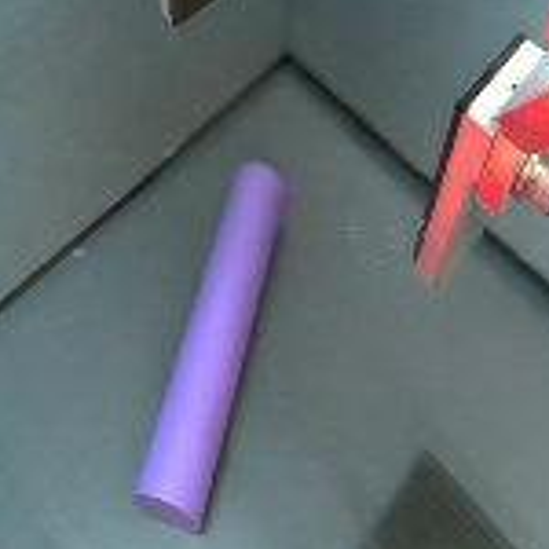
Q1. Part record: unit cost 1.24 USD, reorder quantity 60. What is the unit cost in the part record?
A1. The unit cost is 1.24 USD.

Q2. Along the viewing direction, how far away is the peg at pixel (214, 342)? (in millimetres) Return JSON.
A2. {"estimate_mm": 276}

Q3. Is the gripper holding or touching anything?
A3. No, the gripper doesn't appear to be holding or touching anything.

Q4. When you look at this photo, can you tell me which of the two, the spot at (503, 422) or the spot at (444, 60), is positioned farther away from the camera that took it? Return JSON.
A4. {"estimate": "spot at (444, 60)"}

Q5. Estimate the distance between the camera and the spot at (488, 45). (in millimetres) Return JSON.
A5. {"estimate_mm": 334}

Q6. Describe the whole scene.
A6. A smooth purple cylinder lies on a dark grey surface, near a corner where two grey walls meet. A red part with a dark pad, likely belonging to the gripper, reaches in from the right. A dark, flat-looking shape shows at the bottom right.

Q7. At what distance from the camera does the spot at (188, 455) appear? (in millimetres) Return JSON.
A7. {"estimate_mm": 258}

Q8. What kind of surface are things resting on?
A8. A dark grey, walled surface

